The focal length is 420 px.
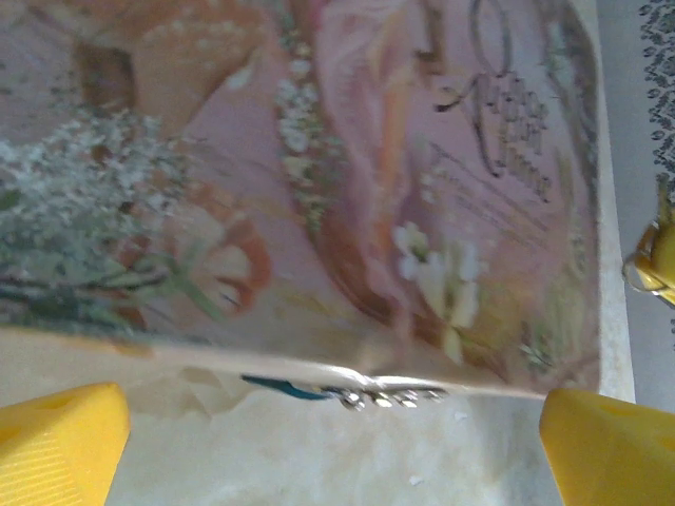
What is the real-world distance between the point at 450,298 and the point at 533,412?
28.4cm

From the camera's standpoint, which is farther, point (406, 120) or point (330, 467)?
point (330, 467)

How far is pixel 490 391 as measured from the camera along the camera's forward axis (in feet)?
0.373

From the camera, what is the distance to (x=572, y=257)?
16.3 centimetres

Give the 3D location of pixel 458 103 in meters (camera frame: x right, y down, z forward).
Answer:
(0.035, -0.042, 0.113)

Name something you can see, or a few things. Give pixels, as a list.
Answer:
- padlock [370,397]

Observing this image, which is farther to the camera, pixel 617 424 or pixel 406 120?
pixel 406 120

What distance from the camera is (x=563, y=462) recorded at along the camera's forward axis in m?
0.087

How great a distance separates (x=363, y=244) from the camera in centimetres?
8.2

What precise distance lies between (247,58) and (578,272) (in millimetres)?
157

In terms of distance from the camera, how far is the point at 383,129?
9.0 cm

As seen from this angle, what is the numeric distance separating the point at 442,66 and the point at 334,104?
0.046 m

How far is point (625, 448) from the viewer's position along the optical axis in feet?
0.227

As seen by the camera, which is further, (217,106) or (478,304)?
(478,304)

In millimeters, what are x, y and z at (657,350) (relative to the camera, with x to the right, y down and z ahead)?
(462, 133, 579)

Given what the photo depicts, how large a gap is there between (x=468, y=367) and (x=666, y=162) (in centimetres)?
65.2

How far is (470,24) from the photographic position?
12.2 cm

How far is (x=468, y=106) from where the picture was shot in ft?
0.384
